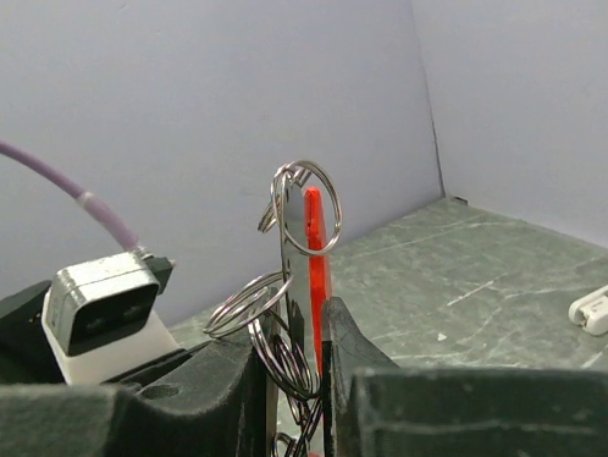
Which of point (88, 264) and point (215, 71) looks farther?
point (215, 71)

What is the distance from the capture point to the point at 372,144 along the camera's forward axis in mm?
874

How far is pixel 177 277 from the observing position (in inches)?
31.25

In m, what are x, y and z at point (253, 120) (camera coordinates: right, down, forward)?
(-0.080, -0.171, 0.773)

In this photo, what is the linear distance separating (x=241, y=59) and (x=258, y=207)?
0.767 feet

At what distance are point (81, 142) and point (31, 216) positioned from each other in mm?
125

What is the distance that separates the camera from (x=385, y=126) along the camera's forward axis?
87.5cm

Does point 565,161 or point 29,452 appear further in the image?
point 565,161

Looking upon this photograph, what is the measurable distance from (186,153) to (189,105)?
0.071 metres

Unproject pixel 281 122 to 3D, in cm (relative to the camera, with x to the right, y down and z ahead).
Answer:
(-3.6, -17.2, 79.2)

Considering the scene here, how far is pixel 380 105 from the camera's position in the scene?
858mm

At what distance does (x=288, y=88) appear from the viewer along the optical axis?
78.1 cm

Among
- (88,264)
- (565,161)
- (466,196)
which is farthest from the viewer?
(466,196)

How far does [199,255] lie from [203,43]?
326 mm

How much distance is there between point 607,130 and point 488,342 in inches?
12.45

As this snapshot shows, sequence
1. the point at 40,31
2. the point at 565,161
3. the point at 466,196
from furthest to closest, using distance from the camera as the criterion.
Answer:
1. the point at 466,196
2. the point at 565,161
3. the point at 40,31

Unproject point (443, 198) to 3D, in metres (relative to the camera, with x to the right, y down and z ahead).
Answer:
(0.276, -0.059, 0.938)

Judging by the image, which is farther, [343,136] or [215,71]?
[343,136]

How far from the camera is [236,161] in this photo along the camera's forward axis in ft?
2.556

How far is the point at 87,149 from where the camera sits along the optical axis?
0.687 metres

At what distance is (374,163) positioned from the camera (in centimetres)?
88.6

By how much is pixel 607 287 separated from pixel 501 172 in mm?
315

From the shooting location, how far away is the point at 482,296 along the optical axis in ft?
2.066
